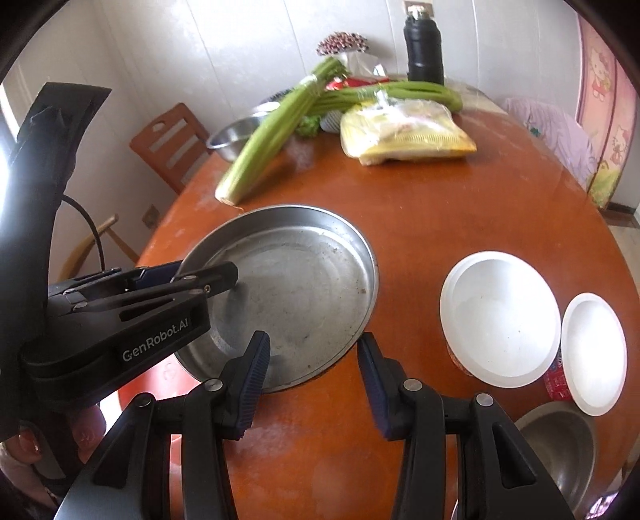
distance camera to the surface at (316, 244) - 0.17 meters
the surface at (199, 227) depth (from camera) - 0.36 meters
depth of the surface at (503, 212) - 0.25 meters
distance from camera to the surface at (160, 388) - 0.21 meters
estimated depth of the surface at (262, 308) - 0.15 meters
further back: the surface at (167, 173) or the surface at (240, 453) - the surface at (167, 173)
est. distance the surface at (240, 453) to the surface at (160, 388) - 0.12 meters
